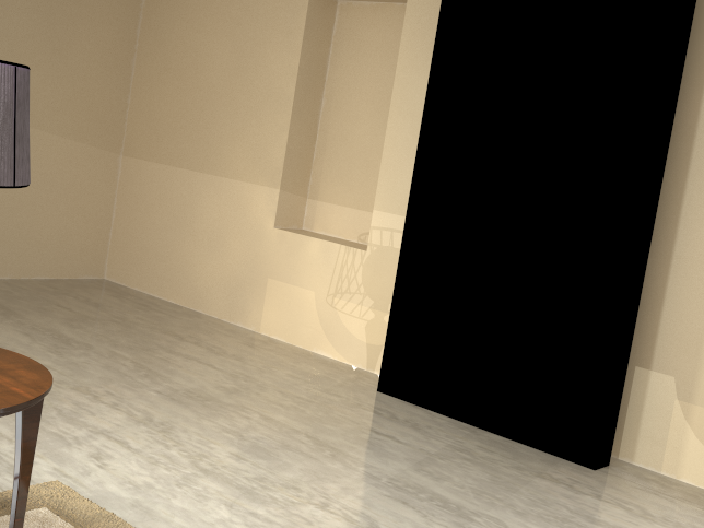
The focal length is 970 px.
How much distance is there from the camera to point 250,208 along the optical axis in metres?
5.63

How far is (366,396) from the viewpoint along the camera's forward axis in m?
4.53

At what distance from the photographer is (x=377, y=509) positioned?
123 inches

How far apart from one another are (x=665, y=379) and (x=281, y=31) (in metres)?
2.90

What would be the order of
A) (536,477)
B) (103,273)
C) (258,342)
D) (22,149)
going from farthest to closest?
1. (103,273)
2. (258,342)
3. (536,477)
4. (22,149)

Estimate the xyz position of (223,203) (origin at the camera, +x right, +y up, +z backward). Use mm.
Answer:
(-758, 357, -5784)

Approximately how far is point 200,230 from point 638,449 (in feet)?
9.83

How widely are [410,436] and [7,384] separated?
2.14 metres

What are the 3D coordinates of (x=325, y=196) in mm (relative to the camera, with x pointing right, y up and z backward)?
(-152, 389, -5566)

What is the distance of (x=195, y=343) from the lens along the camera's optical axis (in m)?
5.06

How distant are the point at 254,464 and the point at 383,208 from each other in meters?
1.94

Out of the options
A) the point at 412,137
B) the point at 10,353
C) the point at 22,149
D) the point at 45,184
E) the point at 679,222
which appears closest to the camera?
the point at 22,149

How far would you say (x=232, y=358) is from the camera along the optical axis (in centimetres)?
488

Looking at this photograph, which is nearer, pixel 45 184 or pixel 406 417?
pixel 406 417

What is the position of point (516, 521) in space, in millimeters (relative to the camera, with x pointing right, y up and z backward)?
(545, -854, -3200)

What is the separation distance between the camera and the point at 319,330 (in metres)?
5.27

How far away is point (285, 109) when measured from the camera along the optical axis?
5458 millimetres

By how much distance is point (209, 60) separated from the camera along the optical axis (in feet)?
19.3

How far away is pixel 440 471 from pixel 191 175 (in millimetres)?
3011

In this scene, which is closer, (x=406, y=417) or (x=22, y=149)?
(x=22, y=149)

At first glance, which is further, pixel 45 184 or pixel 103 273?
pixel 103 273

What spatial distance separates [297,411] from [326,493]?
92 cm

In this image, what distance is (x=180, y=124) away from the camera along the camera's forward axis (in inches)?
238
